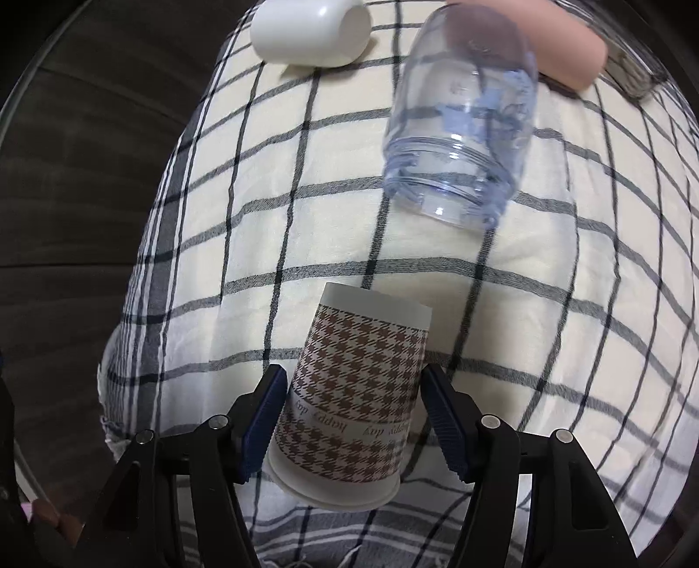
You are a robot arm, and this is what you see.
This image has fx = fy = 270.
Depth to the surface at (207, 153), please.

It's roughly 0.180 m from the lens.

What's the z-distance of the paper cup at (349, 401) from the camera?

Depth: 0.094 m.

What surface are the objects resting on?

They are resting on a white cloth with a dark grey checked pattern.

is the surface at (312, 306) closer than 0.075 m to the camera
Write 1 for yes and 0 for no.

0

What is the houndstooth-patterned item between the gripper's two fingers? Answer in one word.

Cup

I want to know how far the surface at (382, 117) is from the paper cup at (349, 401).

approx 0.161 m

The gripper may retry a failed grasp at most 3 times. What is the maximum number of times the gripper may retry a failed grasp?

The gripper may retry a failed grasp at most 3 times.

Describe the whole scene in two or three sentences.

A dark two-fingered gripper is around a paper cup with a brown and white houndstooth pattern. Beyond it are a clear bluish container, a white rounded object and a pink cylindrical object. They are all on a pale cloth with dark checked lines.

